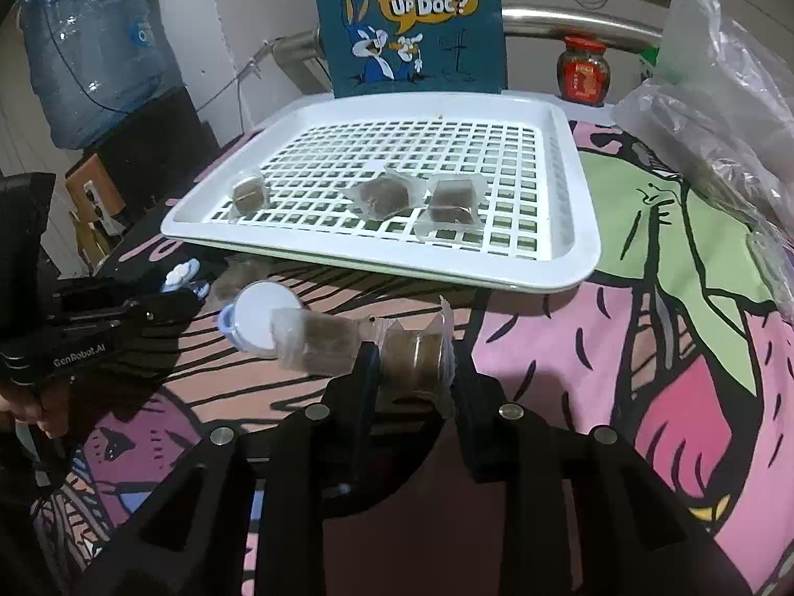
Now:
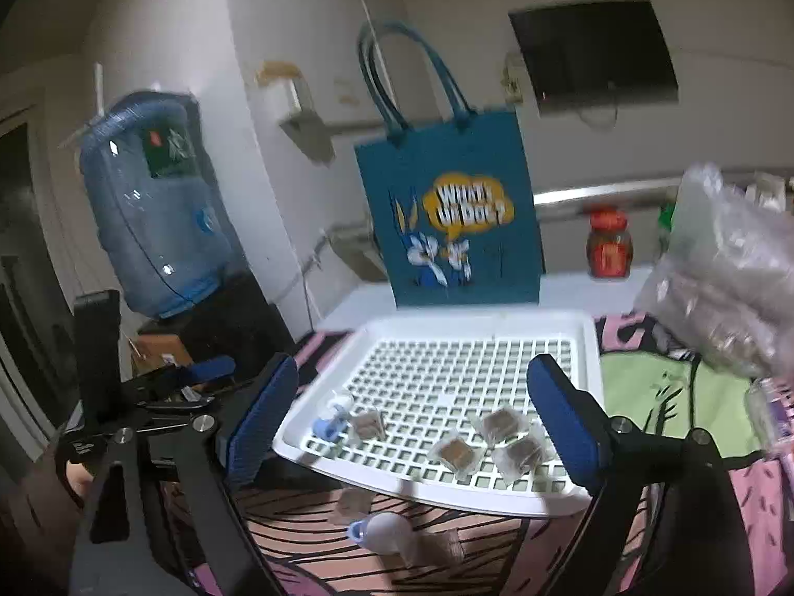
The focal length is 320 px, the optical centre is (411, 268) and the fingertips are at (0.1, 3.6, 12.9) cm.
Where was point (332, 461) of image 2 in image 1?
[222, 226]
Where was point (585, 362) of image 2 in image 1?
[555, 147]
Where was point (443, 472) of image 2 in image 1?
[359, 234]
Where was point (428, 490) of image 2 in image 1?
[333, 242]
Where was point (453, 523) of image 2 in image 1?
[366, 310]
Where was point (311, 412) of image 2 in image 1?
[213, 193]
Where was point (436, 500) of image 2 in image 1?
[340, 253]
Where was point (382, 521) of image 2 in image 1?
[260, 295]
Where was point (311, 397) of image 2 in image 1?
[214, 176]
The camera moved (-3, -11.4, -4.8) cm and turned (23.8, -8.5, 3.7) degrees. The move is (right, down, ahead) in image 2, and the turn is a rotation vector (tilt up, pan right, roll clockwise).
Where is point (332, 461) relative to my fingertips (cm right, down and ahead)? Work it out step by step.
Same point in image 1: (222, 226)
Lens distortion: too large to triangulate
Depth by eye ≈ 24.3 cm
Right of the camera ≈ -7.1 cm
Down from the camera ≈ 17.3 cm
Offset = (right, down, depth) − fingertips = (-7.1, 17.3, 24.3) − (0.1, 3.6, 12.9) = (-7.2, 13.7, 11.4) cm
Between the fingers? no
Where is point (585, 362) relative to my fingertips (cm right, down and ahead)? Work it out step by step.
Same point in image 1: (555, 147)
Lens distortion: too large to triangulate
Depth by eye ≈ 28.1 cm
Right of the camera ≈ 17.7 cm
Down from the camera ≈ 9.6 cm
Offset = (right, down, depth) − fingertips = (17.7, 9.6, 28.1) − (0.1, 3.6, 12.9) = (17.6, 6.0, 15.2) cm
Between the fingers? no
